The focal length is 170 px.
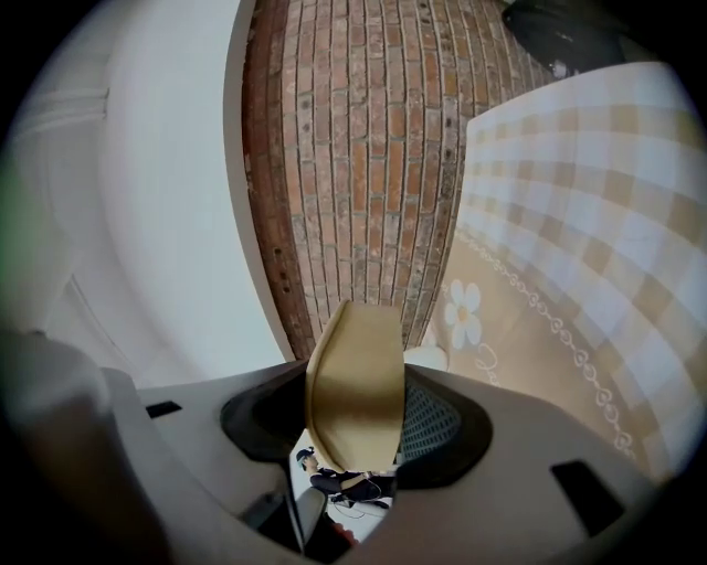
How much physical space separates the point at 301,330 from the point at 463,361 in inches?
32.63

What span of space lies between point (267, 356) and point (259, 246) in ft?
2.105

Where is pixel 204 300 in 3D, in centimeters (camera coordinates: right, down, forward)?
(-78.6, 10.4, 69.7)

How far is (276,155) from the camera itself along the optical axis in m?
0.488

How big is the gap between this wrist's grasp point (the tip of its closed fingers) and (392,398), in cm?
4.3

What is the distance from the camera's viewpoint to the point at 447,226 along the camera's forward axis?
56.0 cm

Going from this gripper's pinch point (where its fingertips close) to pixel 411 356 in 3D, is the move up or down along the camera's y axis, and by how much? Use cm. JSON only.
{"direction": "down", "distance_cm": 16.6}

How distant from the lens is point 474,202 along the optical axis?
316mm

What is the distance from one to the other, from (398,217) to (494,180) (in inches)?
13.83

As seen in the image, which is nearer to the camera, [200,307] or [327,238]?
[327,238]

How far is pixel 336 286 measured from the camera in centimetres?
74.4

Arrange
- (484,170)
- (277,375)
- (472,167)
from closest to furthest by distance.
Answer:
(277,375) < (484,170) < (472,167)

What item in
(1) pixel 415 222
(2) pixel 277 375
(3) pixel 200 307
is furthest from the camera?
(3) pixel 200 307

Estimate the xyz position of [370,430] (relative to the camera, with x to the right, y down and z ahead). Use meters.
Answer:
(0.008, 0.077, 0.069)

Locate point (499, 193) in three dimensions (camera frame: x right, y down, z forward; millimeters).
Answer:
(267, -161, 231)

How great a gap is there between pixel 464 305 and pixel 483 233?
0.177 m

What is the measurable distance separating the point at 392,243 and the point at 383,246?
3.6 centimetres

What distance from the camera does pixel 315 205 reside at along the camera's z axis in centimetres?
57.7

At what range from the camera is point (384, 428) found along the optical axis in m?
0.068

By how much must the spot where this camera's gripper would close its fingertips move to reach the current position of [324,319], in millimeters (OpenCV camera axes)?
(-157, 151, 752)

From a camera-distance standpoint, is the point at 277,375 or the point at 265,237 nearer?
the point at 277,375

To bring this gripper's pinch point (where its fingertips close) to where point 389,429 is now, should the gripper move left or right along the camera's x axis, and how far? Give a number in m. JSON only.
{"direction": "right", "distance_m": 0.024}

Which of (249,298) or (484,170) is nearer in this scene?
(484,170)

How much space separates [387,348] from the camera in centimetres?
9.4

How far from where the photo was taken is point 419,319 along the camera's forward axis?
794mm

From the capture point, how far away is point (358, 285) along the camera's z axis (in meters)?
0.730

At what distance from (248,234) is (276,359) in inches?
28.02
